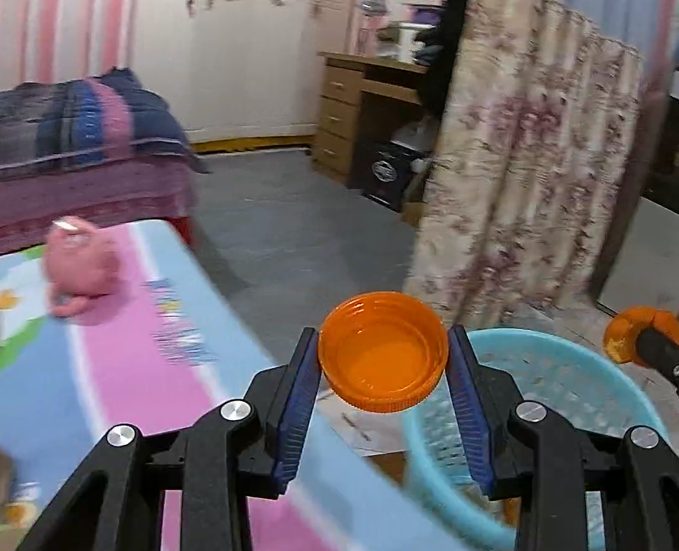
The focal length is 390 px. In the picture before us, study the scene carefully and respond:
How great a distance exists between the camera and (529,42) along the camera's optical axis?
59.4cm

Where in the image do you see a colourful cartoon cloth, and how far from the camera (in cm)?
(160,377), 29.8 cm

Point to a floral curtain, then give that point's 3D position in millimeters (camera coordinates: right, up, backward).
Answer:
(528, 157), at (422, 264, -780)

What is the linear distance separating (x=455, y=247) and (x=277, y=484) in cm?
80.1

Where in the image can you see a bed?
[33,157]

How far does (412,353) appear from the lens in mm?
129

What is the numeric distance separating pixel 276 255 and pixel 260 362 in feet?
3.79

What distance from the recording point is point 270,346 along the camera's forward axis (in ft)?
3.47

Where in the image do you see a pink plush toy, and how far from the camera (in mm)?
(80, 264), 331 mm

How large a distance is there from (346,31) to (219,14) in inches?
40.20

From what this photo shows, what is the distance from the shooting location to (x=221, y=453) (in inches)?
2.68

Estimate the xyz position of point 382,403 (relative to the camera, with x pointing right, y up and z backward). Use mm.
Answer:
(12, -39, -115)

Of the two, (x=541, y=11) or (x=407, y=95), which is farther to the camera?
(x=407, y=95)

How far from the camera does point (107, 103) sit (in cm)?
105.3

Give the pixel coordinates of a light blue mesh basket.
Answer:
[566, 378]

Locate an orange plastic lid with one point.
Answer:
[382, 350]

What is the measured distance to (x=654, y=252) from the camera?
3.639ft

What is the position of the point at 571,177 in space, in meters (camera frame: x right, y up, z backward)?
(0.660, 0.274, -0.955)

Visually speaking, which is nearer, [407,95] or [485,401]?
[485,401]

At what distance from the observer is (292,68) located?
2485 mm

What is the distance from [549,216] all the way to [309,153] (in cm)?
206.4

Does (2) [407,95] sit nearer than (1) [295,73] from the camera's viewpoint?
Yes

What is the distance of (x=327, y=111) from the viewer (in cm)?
215.7
